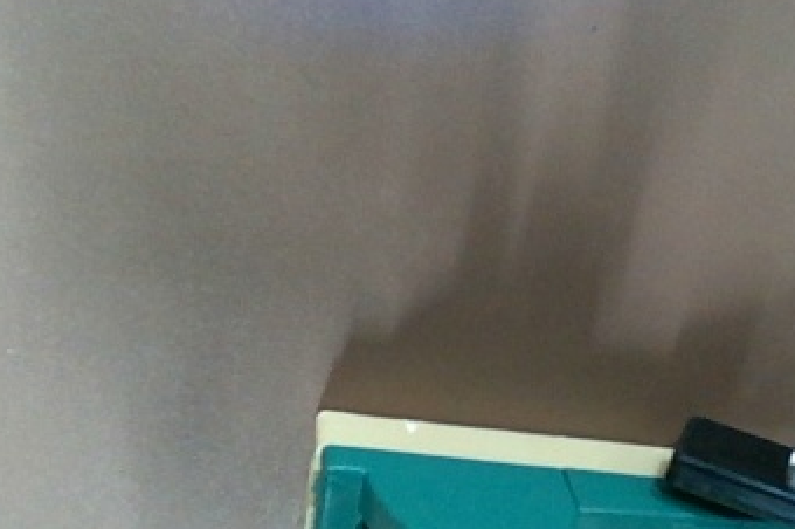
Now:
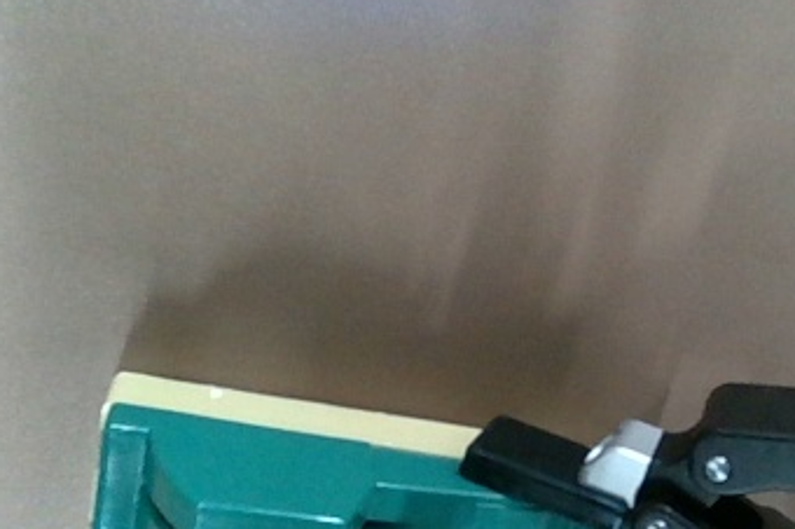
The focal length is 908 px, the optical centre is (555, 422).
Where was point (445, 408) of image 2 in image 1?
[623, 426]
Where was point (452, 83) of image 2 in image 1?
[637, 110]
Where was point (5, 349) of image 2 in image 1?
[214, 394]
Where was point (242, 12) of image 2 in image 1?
[437, 57]
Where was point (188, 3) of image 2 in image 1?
[386, 52]
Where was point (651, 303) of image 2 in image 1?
out of view
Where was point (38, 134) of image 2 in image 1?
[246, 188]
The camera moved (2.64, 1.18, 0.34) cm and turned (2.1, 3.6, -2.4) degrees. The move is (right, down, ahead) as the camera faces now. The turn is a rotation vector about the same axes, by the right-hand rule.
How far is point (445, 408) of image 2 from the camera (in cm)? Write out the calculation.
Match in image 1: (623, 426)
Lens distortion: small
Without the rotation = (623, 426) rotated by (-2.1, -3.6, 2.4) degrees = (565, 461)
Disparity in x = 565 - 445 = 120 px
Pixels from centre = 565 - 555 = 10 px
Depth = (focal length * move right - pixels from centre * move ahead) / disparity = (908 * 2.64 - 10 * 0.34) / 120 = (2397.12 - 3.4) / 120 = 2393.72 / 120 = 19.9 cm
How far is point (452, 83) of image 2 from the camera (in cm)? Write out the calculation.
Match in image 1: (637, 110)
Lens distortion: small
Without the rotation = (637, 110) rotated by (-2.1, -3.6, 2.4) degrees = (591, 150)
Disparity in x = 591 - 452 = 139 px
Pixels from centre = 591 - 555 = 36 px
Depth = (focal length * move right - pixels from centre * move ahead) / disparity = (908 * 2.64 - 36 * 0.34) / 139 = (2397.12 - 12.24) / 139 = 2384.88 / 139 = 17.2 cm
